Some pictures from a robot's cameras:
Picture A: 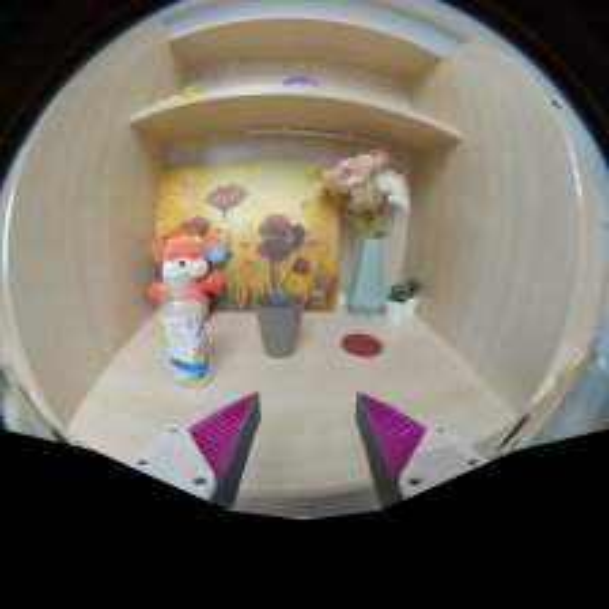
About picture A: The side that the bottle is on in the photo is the left.
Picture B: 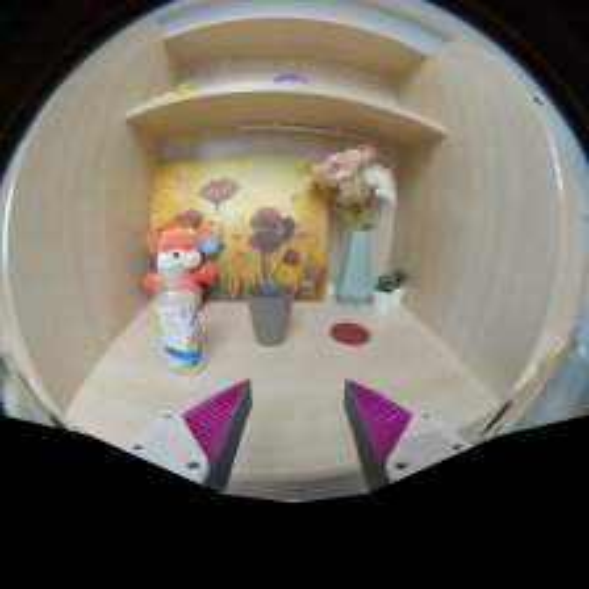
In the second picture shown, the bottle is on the left.
